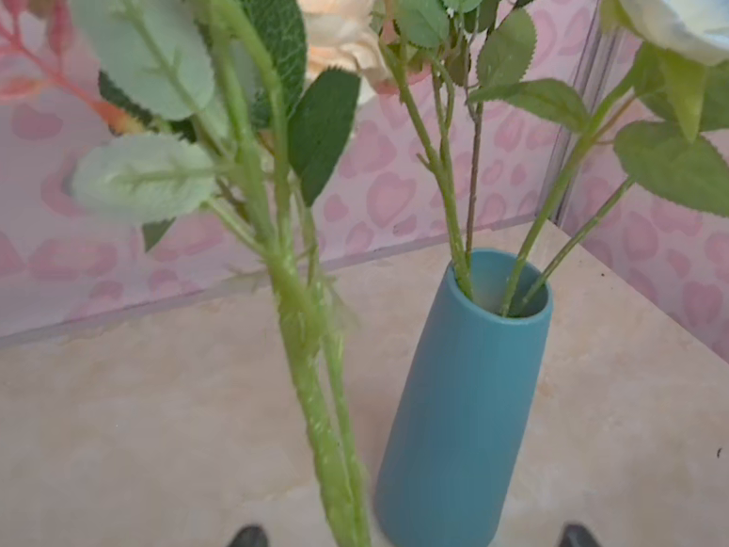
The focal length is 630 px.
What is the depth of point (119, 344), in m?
0.592
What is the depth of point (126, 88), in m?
0.133
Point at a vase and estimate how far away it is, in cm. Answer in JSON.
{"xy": [472, 378], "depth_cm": 38.9}
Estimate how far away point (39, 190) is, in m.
0.558
